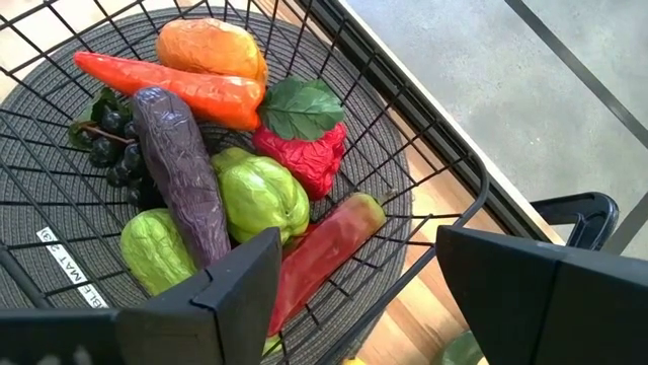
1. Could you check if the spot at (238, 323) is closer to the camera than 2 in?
Nope.
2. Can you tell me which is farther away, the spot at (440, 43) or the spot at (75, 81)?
The spot at (440, 43).
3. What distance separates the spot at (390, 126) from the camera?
About 13.1 in.
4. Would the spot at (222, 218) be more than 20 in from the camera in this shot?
Nope.
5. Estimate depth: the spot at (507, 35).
About 58.3 in.
